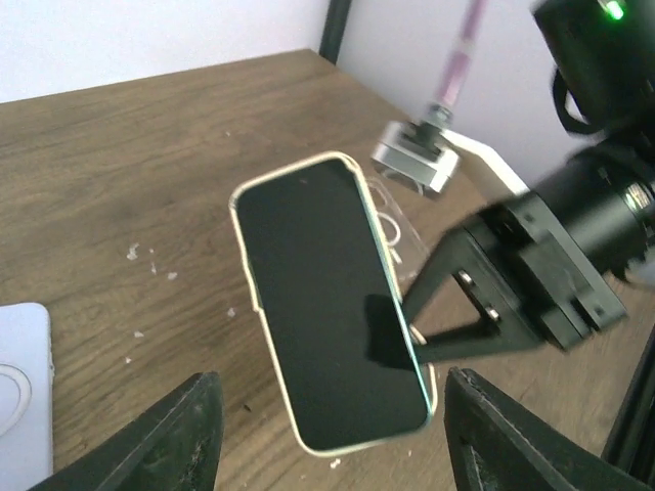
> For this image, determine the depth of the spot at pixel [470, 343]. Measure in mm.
195
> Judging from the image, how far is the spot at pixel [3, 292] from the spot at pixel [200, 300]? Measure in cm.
15.4
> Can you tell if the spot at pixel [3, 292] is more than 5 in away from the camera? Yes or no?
yes
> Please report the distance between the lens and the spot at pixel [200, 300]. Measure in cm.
36.0
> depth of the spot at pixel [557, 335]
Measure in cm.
16.5
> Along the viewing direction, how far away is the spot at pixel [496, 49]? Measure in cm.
59.3
